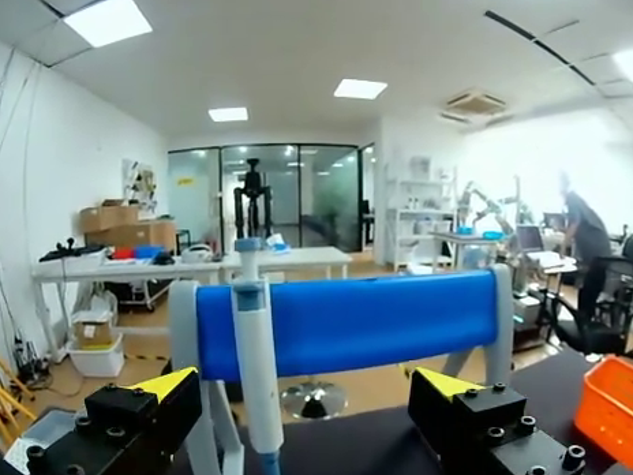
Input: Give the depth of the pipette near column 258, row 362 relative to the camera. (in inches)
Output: 6.4 inches
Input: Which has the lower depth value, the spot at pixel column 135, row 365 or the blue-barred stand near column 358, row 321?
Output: the blue-barred stand near column 358, row 321
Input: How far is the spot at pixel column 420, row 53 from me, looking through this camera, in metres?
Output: 2.345 metres
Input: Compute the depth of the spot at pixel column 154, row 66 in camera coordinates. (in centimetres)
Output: 226.4 centimetres
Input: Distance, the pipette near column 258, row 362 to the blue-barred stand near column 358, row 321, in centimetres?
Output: 8.2 centimetres
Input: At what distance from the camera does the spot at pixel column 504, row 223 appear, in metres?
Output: 2.328 metres
